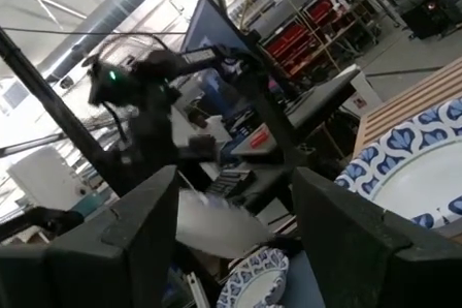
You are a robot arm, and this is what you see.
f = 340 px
Query: Need to know: does aligning with the bowl seen at (436, 172) require a leftward move of the jaws?
Result: nope
Query: how far do the fingers have to go forward to get to the bowl seen at (436, 172)
(Unit: mm) A rough figure will do.
Result: 195 millimeters
